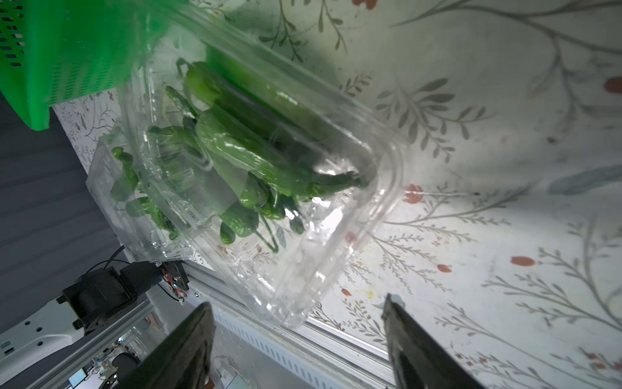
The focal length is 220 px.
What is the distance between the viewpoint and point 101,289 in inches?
15.36

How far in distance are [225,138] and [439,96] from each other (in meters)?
0.113

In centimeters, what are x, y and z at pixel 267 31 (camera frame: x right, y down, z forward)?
(-2.3, -9.9, 14.6)

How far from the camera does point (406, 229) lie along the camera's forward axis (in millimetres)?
144

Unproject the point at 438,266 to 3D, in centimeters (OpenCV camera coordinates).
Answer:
(9.0, 4.6, 14.1)

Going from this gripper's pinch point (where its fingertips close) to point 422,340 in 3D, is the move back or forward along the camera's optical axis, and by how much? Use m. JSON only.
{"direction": "back", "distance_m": 0.023}

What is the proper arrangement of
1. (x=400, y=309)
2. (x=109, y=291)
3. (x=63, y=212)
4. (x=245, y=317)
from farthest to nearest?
1. (x=63, y=212)
2. (x=109, y=291)
3. (x=245, y=317)
4. (x=400, y=309)

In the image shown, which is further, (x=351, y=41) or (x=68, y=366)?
(x=68, y=366)

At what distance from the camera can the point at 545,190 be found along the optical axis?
0.100 meters

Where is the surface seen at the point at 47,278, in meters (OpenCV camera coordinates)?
(-0.629, 0.204, 0.540)

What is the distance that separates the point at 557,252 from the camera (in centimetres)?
10.6

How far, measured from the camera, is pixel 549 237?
10.6 centimetres

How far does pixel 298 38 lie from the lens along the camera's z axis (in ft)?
0.449

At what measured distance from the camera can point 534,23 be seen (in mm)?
85

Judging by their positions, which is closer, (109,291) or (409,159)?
(409,159)

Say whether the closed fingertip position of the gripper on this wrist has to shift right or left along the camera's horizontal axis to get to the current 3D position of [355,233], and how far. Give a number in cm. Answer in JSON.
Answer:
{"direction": "right", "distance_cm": 4.0}

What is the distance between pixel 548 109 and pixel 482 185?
0.123 ft

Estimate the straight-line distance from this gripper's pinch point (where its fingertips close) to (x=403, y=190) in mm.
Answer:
91

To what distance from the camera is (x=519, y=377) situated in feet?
0.456

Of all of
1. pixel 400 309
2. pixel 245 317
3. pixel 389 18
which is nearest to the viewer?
pixel 400 309

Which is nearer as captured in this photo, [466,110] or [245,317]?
[466,110]

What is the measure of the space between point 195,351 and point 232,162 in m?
0.088

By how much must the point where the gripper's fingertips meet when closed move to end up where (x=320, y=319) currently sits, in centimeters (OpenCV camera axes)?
(2.0, 7.9, 14.0)

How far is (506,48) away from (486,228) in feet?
0.266

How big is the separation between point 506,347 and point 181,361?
0.608 feet

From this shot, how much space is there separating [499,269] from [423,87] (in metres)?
0.104

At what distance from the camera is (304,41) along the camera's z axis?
0.136 m
